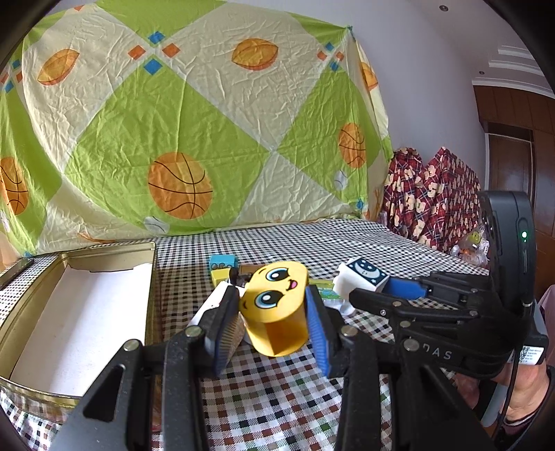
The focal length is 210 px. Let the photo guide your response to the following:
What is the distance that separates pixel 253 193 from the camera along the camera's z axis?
0.532m

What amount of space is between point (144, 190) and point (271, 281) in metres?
0.416

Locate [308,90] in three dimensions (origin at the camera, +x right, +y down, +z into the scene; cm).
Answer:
(11.1, -43.4, 51.2)

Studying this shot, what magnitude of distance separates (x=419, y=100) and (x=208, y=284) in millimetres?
1252

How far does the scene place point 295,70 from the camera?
477mm

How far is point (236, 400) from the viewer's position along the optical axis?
126mm

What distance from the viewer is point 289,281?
0.126m

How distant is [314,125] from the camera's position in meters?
0.552

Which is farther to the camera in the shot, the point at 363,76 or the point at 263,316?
the point at 363,76

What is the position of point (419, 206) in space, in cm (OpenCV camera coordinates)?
(62.6, -13.2, 73.3)

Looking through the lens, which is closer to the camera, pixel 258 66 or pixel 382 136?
pixel 258 66

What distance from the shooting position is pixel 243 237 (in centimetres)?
51.2

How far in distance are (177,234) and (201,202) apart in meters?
0.105

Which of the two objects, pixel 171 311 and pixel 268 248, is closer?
pixel 171 311

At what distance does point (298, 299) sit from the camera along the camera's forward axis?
0.361 feet

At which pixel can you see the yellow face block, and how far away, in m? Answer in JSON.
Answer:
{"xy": [274, 309], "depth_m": 0.108}

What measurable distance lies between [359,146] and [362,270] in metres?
0.614

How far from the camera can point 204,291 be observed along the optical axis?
277 millimetres
